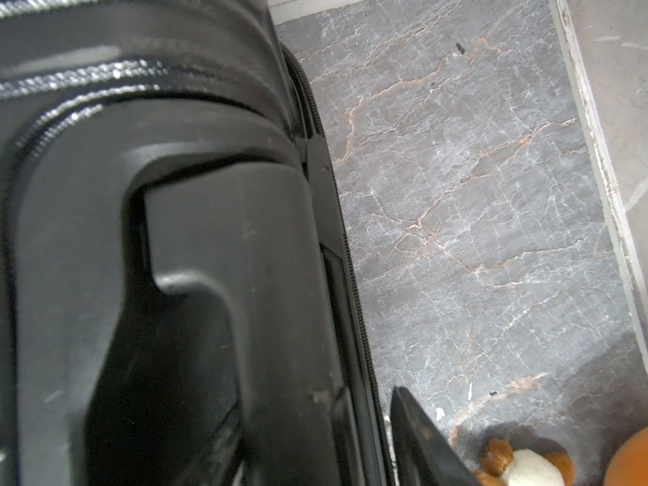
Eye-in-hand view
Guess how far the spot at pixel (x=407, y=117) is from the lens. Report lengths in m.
approximately 0.26 m
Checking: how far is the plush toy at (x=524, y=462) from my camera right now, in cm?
approximately 22 cm
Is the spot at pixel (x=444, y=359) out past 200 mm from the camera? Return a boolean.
true
